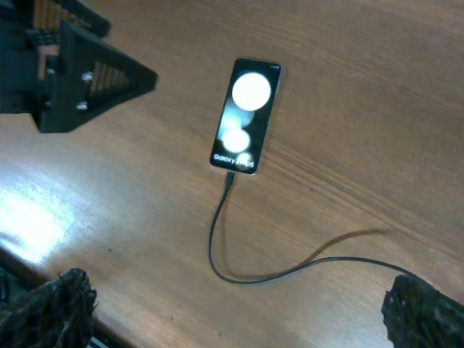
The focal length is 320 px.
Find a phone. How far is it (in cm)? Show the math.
Location: (255, 76)
Opposite edges: (232, 169), (260, 61)
Size in the image = sqrt((260 - 232)^2 + (169 - 61)^2) = 112 px
Real size ≈ 16.6 cm
Distance from the camera = focal length * real size / size in the image = 320 * 16.6 / 112 = 47.4 cm
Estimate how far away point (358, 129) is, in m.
0.426
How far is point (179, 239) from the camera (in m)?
0.453
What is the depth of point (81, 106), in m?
0.204
